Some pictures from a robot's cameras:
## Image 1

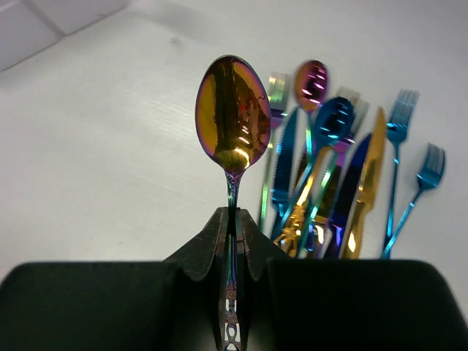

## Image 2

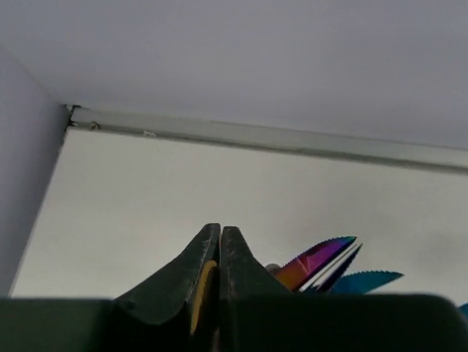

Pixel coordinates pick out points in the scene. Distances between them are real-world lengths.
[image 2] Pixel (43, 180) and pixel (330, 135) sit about 35.9 centimetres from each other.
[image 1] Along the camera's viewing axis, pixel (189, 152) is 33.0 centimetres out.
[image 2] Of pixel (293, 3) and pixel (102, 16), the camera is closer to pixel (293, 3).
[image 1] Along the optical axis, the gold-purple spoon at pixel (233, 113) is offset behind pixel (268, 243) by 3.1 centimetres.
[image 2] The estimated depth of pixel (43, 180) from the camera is 49.4 centimetres.
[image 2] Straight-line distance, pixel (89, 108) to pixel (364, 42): 35.7 centimetres.
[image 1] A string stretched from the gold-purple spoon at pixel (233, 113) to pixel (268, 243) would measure 6.0 centimetres.
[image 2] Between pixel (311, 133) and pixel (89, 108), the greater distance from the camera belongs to pixel (89, 108).
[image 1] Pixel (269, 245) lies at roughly 9.3 centimetres from the camera.
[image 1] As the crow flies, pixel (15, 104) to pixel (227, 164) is 34.3 centimetres.
